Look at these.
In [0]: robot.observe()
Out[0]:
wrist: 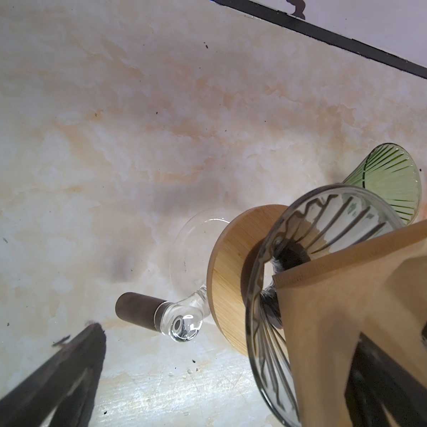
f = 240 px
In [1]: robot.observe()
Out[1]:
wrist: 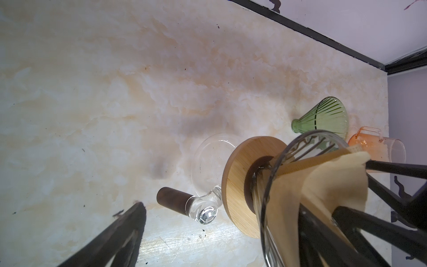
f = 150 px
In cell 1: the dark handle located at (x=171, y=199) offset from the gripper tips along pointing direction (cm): 6.2
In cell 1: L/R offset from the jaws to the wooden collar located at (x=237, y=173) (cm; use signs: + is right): 2.3
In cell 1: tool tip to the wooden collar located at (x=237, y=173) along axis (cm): 5.1
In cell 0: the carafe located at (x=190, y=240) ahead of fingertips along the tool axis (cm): 16.3
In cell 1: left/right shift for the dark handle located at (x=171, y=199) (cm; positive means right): -5.2
